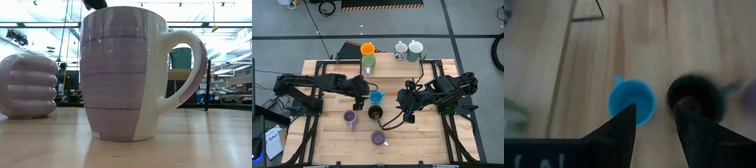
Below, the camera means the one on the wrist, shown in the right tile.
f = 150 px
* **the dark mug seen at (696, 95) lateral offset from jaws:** 4.0 inches right
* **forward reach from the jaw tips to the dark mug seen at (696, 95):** 7.9 inches
